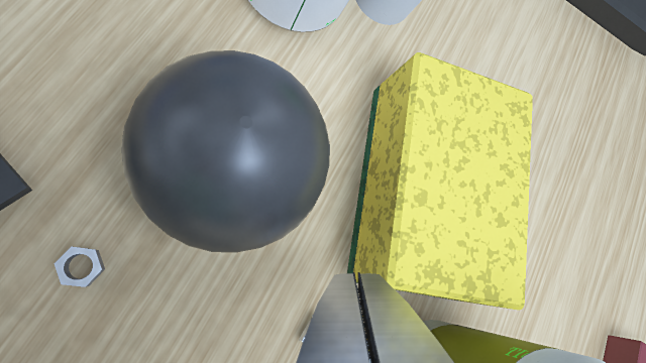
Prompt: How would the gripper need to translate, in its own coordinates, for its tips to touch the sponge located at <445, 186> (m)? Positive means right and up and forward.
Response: [+0.037, +0.021, +0.035]

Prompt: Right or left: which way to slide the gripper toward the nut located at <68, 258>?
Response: left

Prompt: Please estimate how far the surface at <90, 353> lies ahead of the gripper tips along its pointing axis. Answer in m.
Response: 0.008

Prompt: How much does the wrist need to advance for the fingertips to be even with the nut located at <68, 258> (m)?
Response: 0.014

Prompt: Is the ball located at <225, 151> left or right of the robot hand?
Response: left

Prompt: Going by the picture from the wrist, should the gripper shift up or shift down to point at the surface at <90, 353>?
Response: down

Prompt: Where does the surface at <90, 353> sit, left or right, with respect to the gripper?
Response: left

